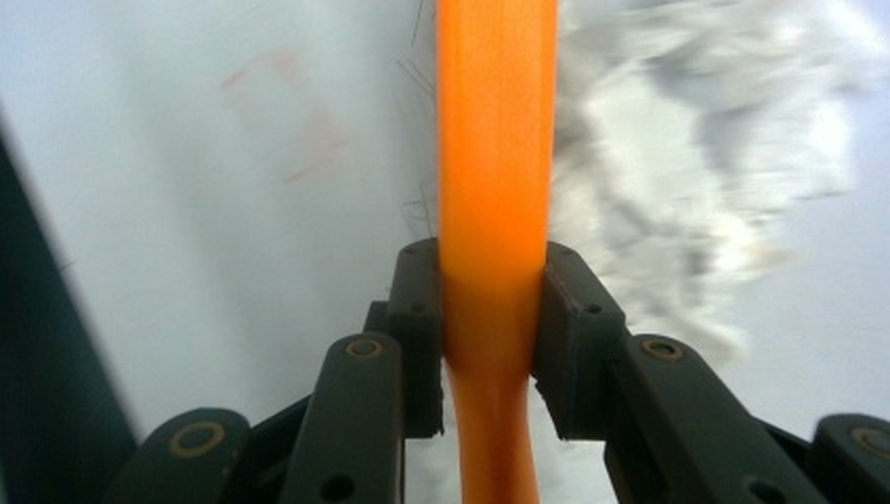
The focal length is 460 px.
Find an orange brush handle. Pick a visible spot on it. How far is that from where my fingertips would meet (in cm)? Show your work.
Where the fingertips would meet: at (480, 278), depth ≈ 11.2 cm
Orange brush handle: at (496, 32), depth ≈ 7.9 cm
Ahead = object depth - fingertip depth = 7.9 - 11.2 = -3.3 cm
Right of the fingertips ≈ 0.0 cm
Down from the fingertips ≈ -4.5 cm
Distance = √(ahead² + right² + down²) = √((-3.3)² + 0.0² + (-4.5)²) = 5.6 cm
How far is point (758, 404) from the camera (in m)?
0.156
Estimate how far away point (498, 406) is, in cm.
9.3
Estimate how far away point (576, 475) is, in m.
0.160
